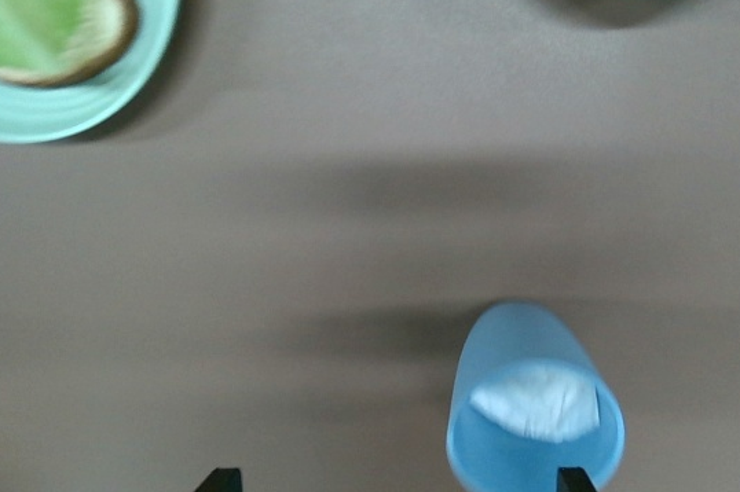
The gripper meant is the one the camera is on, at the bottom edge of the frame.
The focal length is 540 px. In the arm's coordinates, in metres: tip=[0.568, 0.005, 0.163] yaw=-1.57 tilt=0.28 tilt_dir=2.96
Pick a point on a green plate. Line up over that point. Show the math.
Green plate: pixel (25, 114)
Where the gripper would land: (430, 281)
Gap right in the picture ~ -0.217 m
Gap up in the picture ~ 0.102 m
Picture right, in the arm's axes = (cos(yaw), sin(yaw)) = (cos(-1.57), sin(-1.57)) = (0.001, -1.000)
Picture up, in the arm's axes = (-sin(yaw), cos(yaw)) = (1.000, 0.001)
Move = gap right * picture right + gap up * picture up = -0.217 * (0.001, -1.000) + 0.102 * (1.000, 0.001) = (0.102, 0.217) m
New position = tip + move = (0.568, 0.005) + (0.102, 0.217) = (0.670, 0.222) m
Length of the move = sqrt(0.102**2 + 0.217**2) = 0.240 m
Lined up before moving (within 0.02 m)? 0.240 >= 0.02, so no
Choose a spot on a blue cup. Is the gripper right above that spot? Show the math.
Blue cup: pixel (523, 470)
Where the gripper would land: (430, 281)
Gap right in the picture ~ 0.050 m
Gap up in the picture ~ -0.074 m
Picture right, in the arm's axes = (cos(yaw), sin(yaw)) = (cos(-1.57), sin(-1.57)) = (0.001, -1.000)
Picture up, in the arm's axes = (-sin(yaw), cos(yaw)) = (1.000, 0.001)
Move = gap right * picture right + gap up * picture up = 0.050 * (0.001, -1.000) + (-0.074) * (1.000, 0.001) = (-0.074, -0.050) m
New position = tip + move = (0.568, 0.005) + (-0.074, -0.050) = (0.494, -0.045) m
Length of the move = sqrt((-0.074)**2 + (-0.050)**2) = 0.089 m
Lined up (within 0.02 m)? 0.089 >= 0.02, so no
